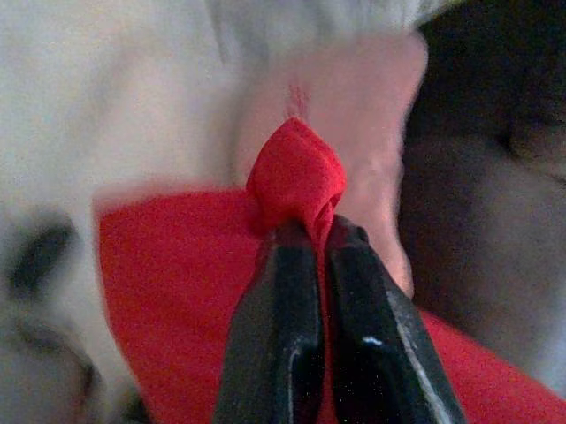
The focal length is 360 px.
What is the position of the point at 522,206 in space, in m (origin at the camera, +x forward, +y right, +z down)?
(0.506, 0.340, -0.009)

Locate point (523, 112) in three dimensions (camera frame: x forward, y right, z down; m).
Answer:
(0.439, 0.298, -0.125)

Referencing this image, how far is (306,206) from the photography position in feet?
0.287

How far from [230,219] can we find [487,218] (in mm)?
486

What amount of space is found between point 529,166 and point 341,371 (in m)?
0.540

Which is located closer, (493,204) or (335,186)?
(335,186)

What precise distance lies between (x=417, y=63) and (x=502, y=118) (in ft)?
0.464

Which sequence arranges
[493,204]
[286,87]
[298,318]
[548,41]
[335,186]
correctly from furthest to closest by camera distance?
[286,87]
[493,204]
[548,41]
[335,186]
[298,318]

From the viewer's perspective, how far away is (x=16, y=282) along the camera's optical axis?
50.8cm

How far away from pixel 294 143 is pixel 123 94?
0.578m

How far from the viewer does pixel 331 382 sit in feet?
0.216

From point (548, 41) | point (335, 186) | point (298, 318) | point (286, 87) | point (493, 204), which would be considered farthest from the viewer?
point (286, 87)

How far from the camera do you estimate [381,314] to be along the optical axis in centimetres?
6.0

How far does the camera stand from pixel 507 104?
0.460 m

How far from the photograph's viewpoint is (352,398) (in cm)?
6.1

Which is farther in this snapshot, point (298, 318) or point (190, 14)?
point (190, 14)

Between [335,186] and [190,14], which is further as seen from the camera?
[190,14]

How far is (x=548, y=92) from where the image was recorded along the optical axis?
1.353 feet

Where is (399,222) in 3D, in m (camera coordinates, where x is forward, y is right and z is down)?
(0.573, 0.184, 0.016)

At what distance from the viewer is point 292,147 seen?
10.5cm

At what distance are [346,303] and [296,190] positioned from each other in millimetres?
38

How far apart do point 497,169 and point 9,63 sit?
0.701m

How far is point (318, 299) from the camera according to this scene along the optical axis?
63 mm
